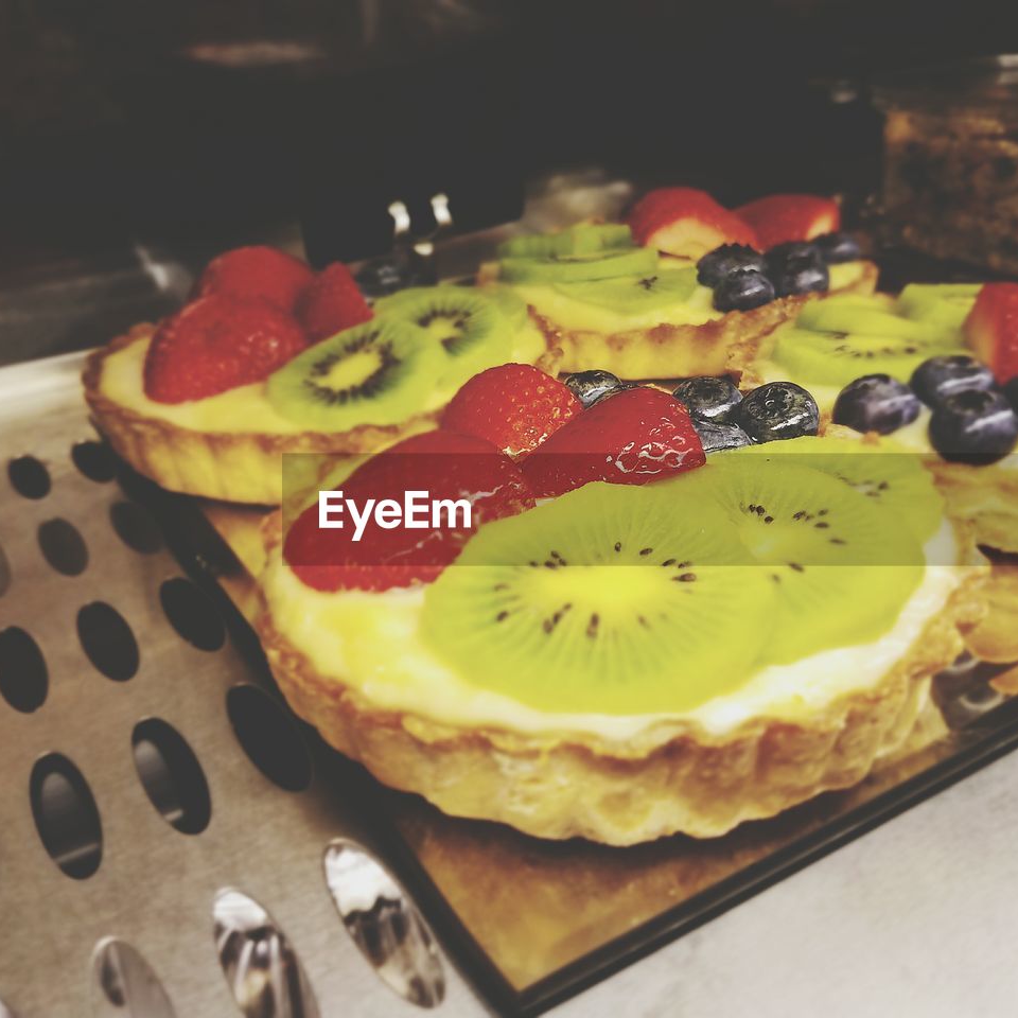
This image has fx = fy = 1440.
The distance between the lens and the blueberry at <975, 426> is 9.5 inches.
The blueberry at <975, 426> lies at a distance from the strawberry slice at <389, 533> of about 4.1 inches.
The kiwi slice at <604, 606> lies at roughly 7.5 inches from the camera.
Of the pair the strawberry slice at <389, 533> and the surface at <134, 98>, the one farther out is the surface at <134, 98>.
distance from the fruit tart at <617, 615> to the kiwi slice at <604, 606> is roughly 0.1 inches
